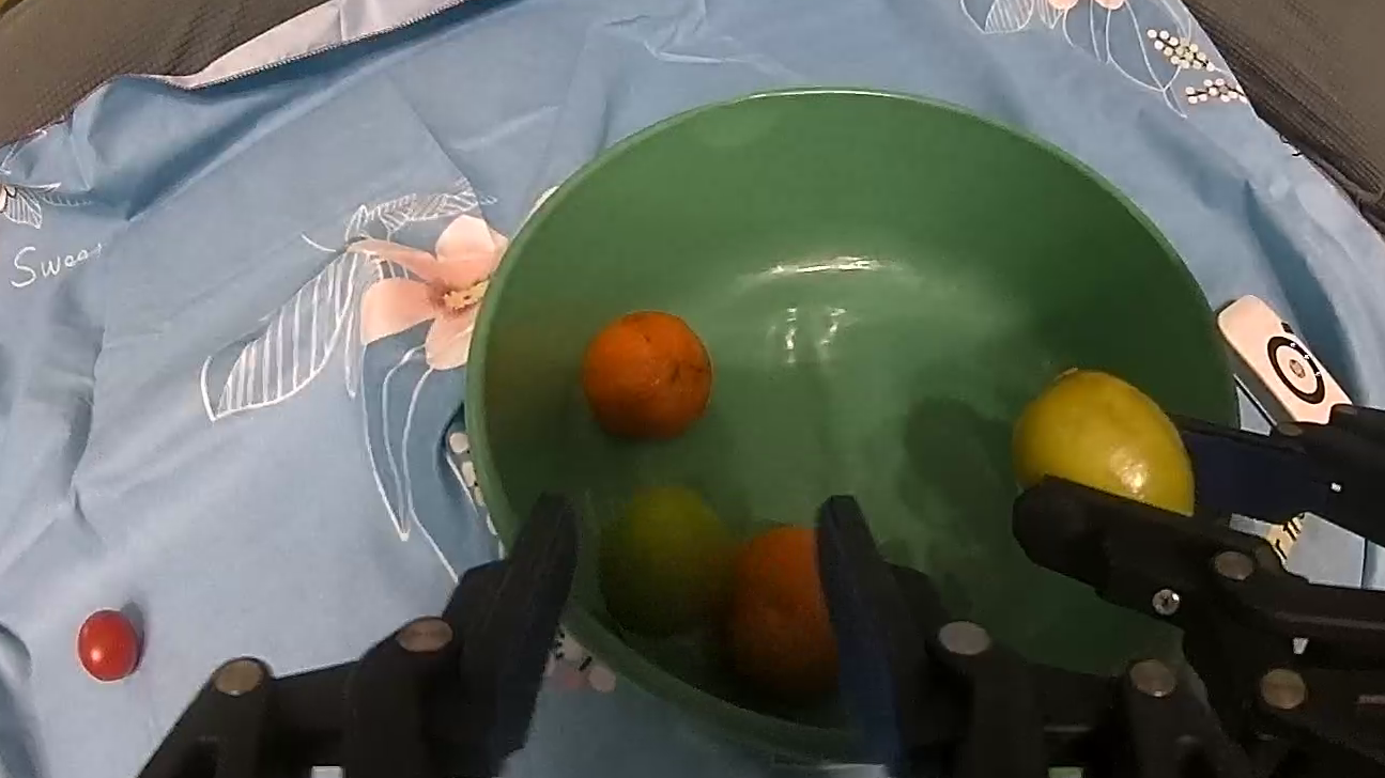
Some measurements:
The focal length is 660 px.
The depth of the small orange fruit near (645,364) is 8 in.
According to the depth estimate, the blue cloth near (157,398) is 8 in from the camera.
